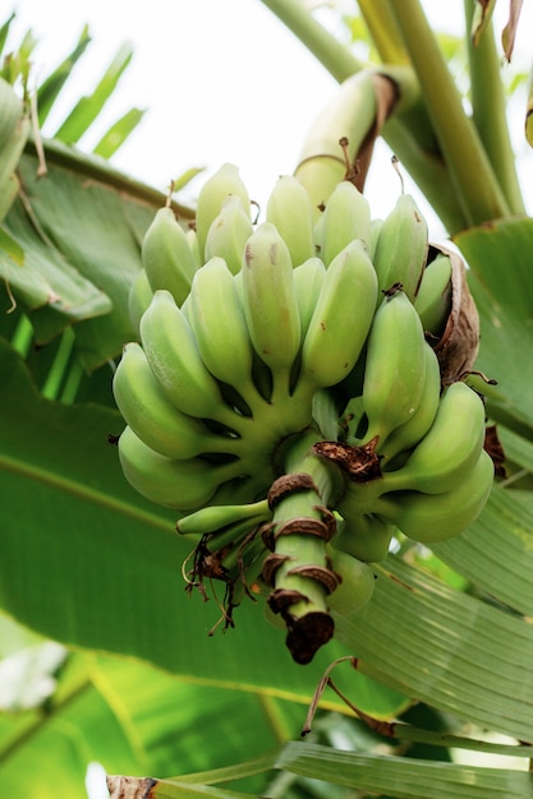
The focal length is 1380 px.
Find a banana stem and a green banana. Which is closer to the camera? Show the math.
Banana stem: at (302, 546), depth ≈ 84.0 cm
Green banana: at (271, 301), depth ≈ 93.8 cm
Depths: 84.0 < 93.8
Answer: banana stem
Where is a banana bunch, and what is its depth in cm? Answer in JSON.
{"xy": [297, 397], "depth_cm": 96.1}
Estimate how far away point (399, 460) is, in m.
0.960
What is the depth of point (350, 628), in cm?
115.2
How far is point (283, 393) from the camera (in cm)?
96.2
